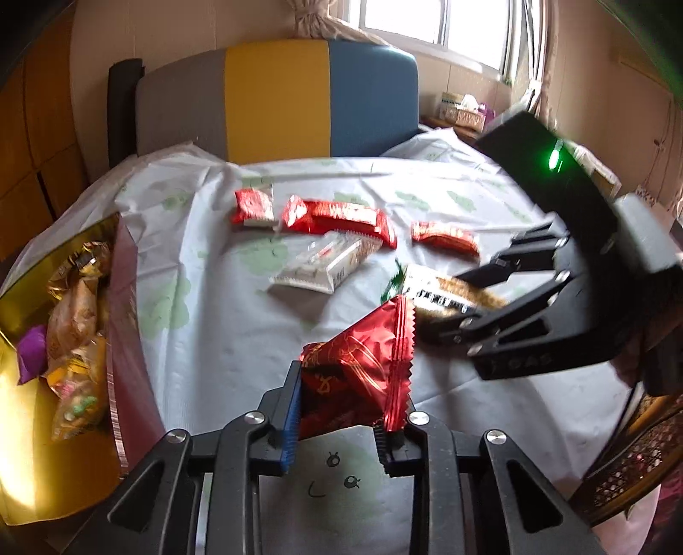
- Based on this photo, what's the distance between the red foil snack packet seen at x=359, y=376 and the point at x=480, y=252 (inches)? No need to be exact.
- About 10in, straight-line.
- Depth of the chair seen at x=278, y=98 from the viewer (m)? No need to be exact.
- Maybe 0.70m.
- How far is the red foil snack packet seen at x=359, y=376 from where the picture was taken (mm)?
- Depth: 83mm.
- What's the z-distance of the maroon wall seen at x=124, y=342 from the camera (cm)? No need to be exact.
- 11cm.
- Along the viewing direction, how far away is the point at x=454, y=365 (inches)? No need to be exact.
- Estimated at 6in.
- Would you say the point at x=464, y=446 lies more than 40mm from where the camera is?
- yes
